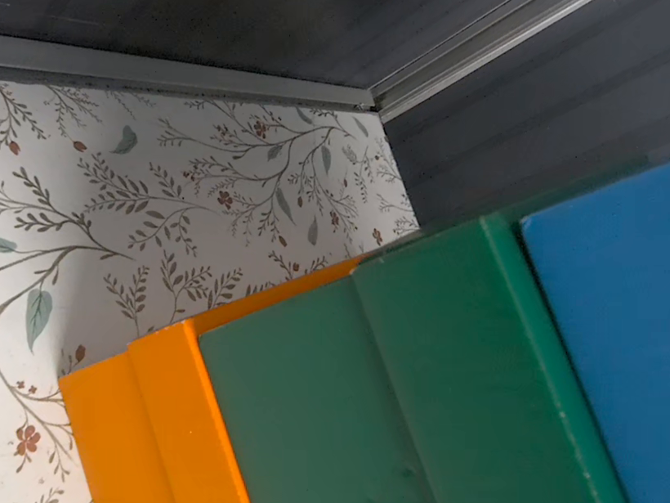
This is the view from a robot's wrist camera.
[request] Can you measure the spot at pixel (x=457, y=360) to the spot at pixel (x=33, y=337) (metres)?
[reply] 0.224
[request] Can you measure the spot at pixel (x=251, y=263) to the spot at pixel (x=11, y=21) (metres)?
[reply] 0.231
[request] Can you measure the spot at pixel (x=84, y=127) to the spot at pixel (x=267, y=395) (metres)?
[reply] 0.234
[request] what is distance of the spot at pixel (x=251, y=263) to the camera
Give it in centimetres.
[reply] 42.4
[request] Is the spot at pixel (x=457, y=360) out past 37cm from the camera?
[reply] no
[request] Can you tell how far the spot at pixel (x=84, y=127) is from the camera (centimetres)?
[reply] 33.3
